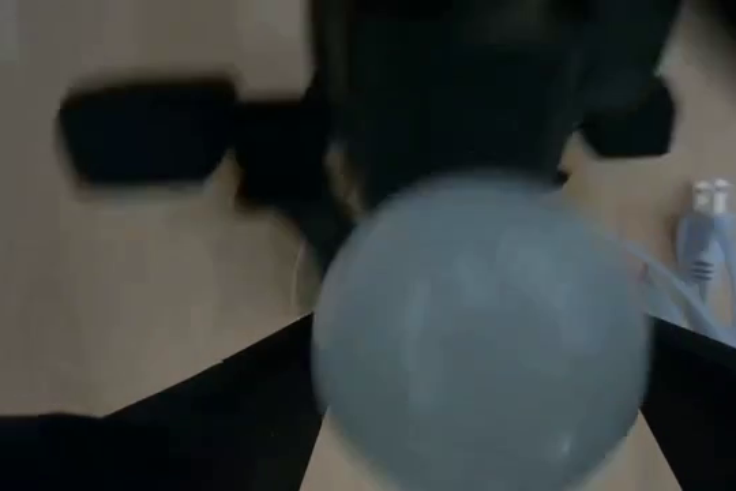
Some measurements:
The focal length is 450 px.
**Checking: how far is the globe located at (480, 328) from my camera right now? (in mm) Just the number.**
70

